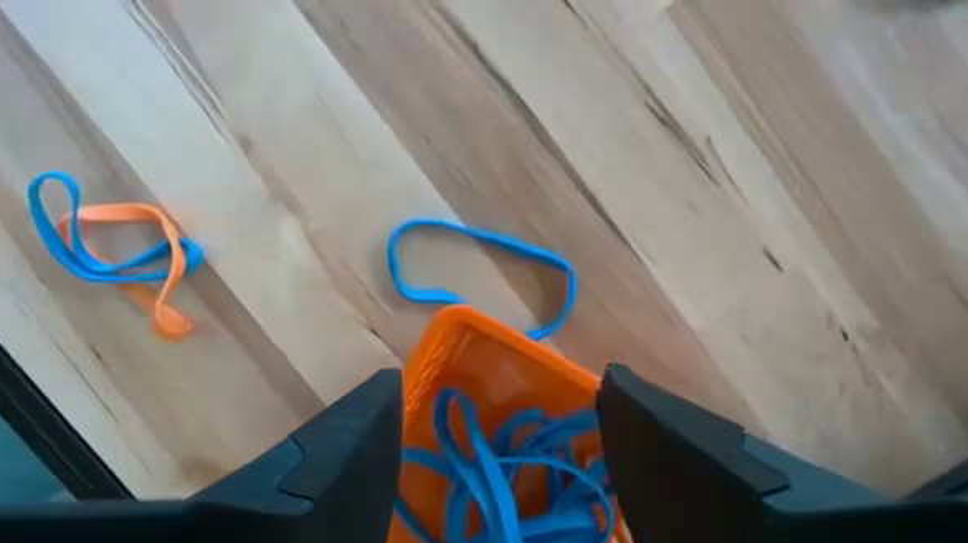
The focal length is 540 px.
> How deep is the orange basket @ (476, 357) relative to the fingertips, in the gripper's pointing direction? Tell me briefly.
Still 3 inches.
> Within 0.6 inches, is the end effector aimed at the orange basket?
No.
